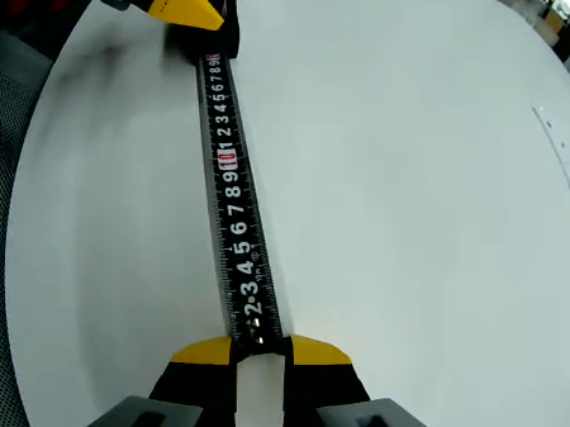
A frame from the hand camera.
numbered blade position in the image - column 231, row 198
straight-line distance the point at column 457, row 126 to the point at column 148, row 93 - 25.0 centimeters
